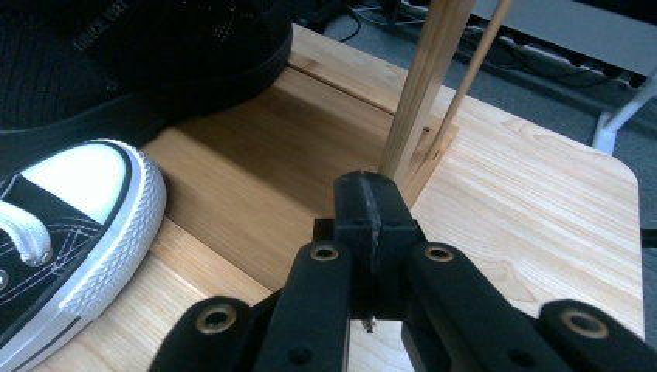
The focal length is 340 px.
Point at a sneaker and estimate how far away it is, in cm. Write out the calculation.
Pixel: (82, 202)
Edges: (82, 144), (82, 327)
Size in the image = 327 − 144 = 183 px
Physical size ≈ 9.5 cm
Distance = focal length × physical size ÷ size in the image = 340 × 9.5 ÷ 183 = 17.7 cm
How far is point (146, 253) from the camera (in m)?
0.195
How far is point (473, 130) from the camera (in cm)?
30.7
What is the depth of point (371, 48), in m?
1.586
